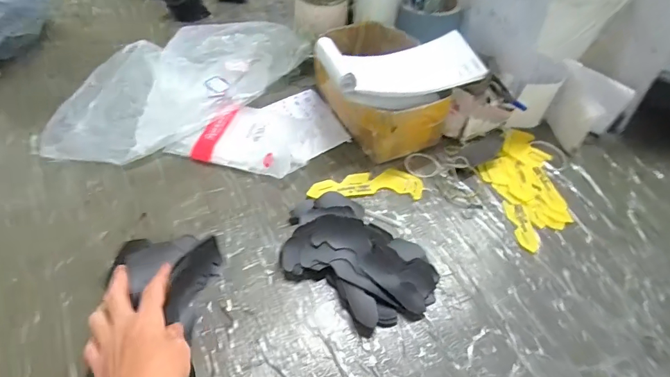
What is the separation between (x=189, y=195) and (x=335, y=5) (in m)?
0.354

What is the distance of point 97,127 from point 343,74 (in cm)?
33.4

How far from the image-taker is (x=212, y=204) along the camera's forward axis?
0.534 m

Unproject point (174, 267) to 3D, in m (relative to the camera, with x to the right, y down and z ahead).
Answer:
(-0.157, 0.077, 0.434)

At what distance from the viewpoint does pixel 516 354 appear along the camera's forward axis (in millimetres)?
441

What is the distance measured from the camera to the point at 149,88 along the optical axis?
0.638 m

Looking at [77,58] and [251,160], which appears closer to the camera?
[251,160]

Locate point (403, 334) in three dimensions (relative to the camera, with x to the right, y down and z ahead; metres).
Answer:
(0.070, 0.148, 0.449)

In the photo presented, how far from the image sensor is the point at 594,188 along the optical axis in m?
0.595

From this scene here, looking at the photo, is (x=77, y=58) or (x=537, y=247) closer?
(x=537, y=247)

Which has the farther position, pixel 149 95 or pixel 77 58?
pixel 77 58

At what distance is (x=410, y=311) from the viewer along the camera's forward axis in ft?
1.504

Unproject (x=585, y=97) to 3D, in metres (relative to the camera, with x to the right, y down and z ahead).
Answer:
(0.333, -0.121, 0.587)

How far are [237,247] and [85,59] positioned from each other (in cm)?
43.1

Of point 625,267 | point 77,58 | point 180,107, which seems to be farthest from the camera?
point 77,58

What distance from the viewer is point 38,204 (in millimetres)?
506

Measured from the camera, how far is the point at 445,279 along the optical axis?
1.619ft

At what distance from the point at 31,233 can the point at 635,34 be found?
0.807m

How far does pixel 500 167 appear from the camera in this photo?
598mm

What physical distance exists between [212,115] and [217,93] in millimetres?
39

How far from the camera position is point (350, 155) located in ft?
1.983

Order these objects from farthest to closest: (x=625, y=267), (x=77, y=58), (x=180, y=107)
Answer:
(x=77, y=58) > (x=180, y=107) > (x=625, y=267)

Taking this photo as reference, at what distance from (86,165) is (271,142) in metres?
0.231
